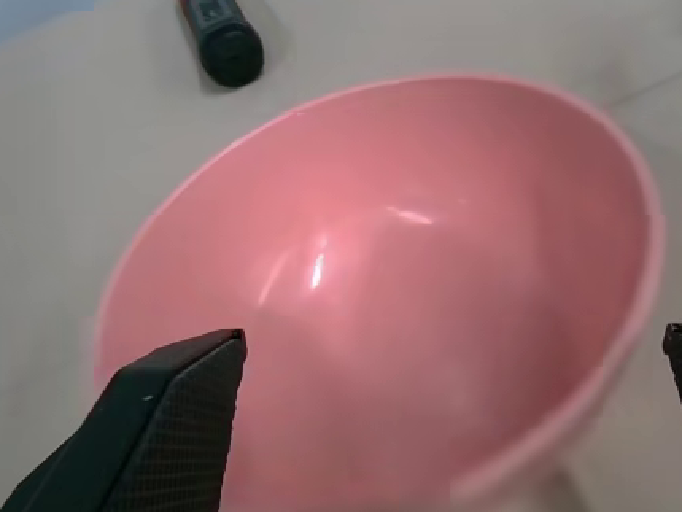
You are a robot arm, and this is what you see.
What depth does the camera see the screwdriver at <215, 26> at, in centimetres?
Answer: 37.4cm.
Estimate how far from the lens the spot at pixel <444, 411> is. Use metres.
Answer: 0.174m.
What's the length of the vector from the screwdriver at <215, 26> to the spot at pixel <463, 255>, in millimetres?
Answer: 239mm.
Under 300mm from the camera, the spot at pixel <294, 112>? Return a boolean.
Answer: True
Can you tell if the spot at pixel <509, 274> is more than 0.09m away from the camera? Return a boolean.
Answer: True
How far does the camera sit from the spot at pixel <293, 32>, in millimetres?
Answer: 409mm.
